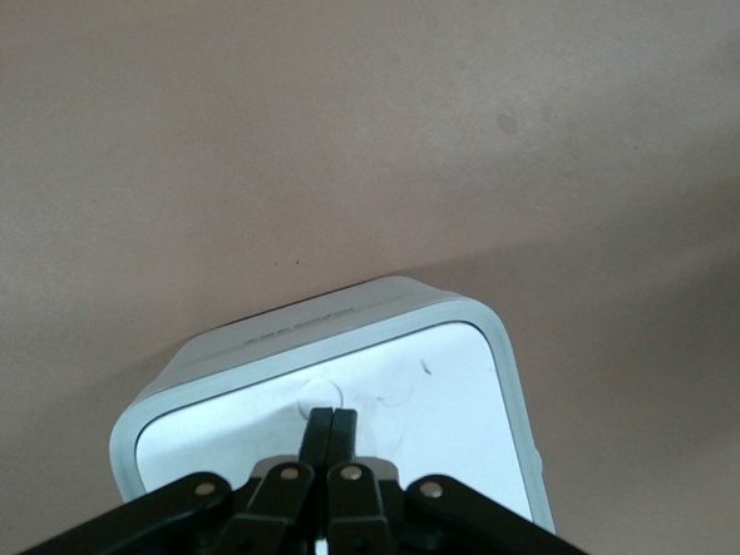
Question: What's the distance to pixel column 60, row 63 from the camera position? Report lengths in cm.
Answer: Around 24.5 cm

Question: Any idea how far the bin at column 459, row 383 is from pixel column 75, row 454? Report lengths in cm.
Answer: Around 23.1 cm

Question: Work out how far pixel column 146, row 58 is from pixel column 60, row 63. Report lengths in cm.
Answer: Around 4.2 cm

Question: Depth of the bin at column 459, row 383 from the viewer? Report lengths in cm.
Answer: Around 17.4 cm

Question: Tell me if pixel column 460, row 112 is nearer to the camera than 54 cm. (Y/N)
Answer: Y

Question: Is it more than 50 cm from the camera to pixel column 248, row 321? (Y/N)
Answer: N

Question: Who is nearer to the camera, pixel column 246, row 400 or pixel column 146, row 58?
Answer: Pixel column 246, row 400

